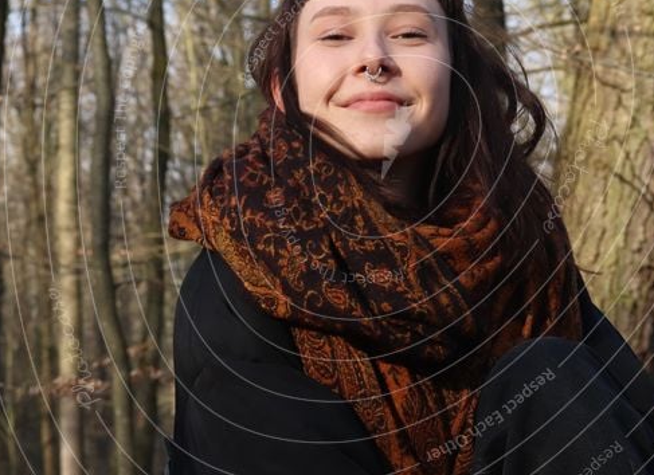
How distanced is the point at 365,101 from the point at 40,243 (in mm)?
6889

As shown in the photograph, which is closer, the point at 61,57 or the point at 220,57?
the point at 220,57

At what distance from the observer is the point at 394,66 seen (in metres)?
2.89

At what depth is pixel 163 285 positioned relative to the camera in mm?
8031

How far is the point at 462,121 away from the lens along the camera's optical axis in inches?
122

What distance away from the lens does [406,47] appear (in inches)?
115

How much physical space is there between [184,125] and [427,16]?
4699mm

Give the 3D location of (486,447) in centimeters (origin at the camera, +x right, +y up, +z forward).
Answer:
(36, -47, 271)

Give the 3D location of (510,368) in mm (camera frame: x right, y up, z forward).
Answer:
(409, -291, 2684)

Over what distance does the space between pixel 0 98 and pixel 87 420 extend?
4273mm

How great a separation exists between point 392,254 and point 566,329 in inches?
20.2

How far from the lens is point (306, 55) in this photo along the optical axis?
9.62 ft

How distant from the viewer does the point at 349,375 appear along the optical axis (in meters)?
2.79

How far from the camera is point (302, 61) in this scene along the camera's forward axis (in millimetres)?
2944

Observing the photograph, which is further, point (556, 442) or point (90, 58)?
point (90, 58)

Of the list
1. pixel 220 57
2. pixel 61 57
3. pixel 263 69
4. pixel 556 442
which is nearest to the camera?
pixel 556 442

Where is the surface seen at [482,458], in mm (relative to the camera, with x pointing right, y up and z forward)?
(351, -497, 2733)

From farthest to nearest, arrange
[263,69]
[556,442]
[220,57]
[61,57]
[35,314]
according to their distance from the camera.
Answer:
[35,314] > [61,57] > [220,57] > [263,69] > [556,442]

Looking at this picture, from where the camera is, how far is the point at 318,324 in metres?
2.70

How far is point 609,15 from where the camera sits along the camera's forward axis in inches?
161

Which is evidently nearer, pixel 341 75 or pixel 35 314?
pixel 341 75

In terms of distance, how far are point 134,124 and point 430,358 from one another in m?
4.75

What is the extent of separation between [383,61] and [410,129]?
18 cm
